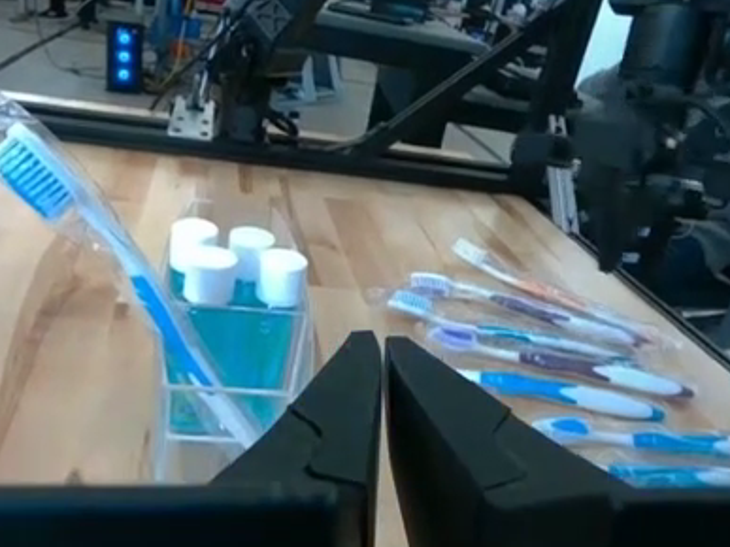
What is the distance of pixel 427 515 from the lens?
80mm

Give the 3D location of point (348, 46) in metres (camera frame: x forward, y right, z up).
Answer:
(1.240, -0.037, 0.469)

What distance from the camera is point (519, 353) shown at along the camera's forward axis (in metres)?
0.488

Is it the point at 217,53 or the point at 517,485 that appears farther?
the point at 217,53

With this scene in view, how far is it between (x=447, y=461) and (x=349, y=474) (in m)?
0.014

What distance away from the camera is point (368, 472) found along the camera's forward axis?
6.6cm

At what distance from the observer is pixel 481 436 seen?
70 millimetres

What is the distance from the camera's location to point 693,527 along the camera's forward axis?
37 millimetres

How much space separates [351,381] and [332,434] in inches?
0.66

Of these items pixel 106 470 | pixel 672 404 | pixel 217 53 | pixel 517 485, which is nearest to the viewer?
pixel 517 485

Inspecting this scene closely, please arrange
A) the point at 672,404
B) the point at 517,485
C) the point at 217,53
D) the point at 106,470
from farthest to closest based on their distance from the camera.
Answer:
the point at 217,53
the point at 672,404
the point at 106,470
the point at 517,485

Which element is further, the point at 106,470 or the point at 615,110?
the point at 615,110

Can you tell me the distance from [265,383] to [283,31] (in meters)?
0.466

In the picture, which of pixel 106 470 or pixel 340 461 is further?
pixel 106 470

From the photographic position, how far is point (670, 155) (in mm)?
464

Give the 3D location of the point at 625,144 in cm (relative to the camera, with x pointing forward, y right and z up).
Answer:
(46.0, 19.2, 9.6)

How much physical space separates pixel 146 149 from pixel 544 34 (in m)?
0.501

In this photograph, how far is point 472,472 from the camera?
63mm

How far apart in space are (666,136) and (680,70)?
49 mm

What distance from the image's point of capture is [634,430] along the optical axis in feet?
1.383

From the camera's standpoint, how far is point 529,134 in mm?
777

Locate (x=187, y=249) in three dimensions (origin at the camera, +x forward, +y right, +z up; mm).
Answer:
(307, -91, 12)
